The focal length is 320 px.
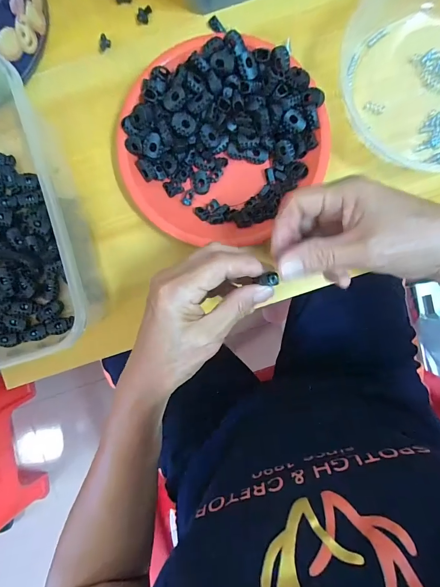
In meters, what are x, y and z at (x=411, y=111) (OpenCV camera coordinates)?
(0.193, -0.184, 0.331)

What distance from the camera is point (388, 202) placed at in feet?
0.709

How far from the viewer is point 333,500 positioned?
0.201 metres

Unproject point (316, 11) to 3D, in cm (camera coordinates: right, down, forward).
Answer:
(9.1, -26.7, 31.2)

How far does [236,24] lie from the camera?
32.5 centimetres

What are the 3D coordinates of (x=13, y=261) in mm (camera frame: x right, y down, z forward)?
(-204, -32, 316)

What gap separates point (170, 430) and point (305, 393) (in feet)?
0.687

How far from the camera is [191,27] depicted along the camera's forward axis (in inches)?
13.05

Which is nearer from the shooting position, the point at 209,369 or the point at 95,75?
the point at 95,75

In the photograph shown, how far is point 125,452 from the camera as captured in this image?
0.260 metres

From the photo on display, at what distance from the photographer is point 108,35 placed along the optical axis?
333 mm

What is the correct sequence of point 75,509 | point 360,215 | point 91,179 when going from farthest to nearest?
1. point 91,179
2. point 75,509
3. point 360,215

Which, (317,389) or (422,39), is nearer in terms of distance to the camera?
(422,39)

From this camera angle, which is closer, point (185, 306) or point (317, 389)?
point (185, 306)

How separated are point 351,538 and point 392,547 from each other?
0.80 inches

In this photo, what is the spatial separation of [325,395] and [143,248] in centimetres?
33.5

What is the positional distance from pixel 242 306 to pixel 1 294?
0.246m

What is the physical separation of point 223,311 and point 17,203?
24.7 cm

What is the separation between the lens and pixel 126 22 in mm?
333

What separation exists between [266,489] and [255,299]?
0.445 ft

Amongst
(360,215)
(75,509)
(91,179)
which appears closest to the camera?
(360,215)

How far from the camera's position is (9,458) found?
2.502 feet

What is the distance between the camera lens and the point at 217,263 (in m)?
0.227
